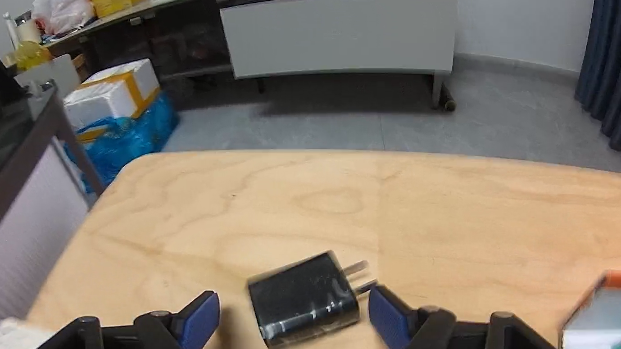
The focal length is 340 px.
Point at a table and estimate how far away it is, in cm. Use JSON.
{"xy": [336, 206], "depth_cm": 20.5}
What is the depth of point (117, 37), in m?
0.899
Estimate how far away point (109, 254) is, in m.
0.203
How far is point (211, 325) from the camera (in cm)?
12.1
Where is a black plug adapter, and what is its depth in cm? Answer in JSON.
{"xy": [307, 301], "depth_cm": 14.0}
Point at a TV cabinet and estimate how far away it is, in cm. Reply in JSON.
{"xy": [336, 30], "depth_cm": 72.6}
